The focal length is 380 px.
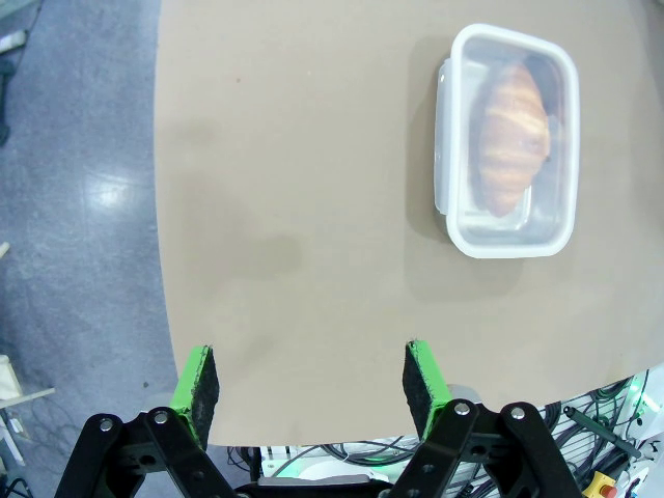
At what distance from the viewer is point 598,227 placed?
36.9cm

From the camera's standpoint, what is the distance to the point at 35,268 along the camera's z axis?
43.07 inches

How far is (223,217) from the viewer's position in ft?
1.046

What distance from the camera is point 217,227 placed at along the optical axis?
1.050ft

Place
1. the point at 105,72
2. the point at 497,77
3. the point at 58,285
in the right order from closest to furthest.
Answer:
the point at 497,77, the point at 105,72, the point at 58,285

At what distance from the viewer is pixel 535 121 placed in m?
0.320

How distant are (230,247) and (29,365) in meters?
1.546

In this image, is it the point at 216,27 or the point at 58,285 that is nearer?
the point at 216,27

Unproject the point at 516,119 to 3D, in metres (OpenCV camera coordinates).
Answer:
(0.180, -0.132, 0.323)

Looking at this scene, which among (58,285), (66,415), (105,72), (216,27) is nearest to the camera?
(216,27)

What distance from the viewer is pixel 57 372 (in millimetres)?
1203

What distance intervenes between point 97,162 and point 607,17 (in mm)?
1332

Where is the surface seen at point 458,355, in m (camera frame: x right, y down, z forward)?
(0.136, 0.110, 0.383)

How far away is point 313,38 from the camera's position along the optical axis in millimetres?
289

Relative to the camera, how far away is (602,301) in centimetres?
39.7

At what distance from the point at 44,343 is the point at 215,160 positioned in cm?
143.0

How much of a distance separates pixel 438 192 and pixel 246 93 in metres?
0.193

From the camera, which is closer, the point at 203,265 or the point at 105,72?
the point at 203,265

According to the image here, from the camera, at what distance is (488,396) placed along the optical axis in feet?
1.329

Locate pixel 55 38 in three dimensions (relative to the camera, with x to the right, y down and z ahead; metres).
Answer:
(-0.971, -0.756, 0.904)

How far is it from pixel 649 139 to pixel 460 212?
0.316 metres

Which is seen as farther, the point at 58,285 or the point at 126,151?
the point at 58,285

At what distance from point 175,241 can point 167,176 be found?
0.058m
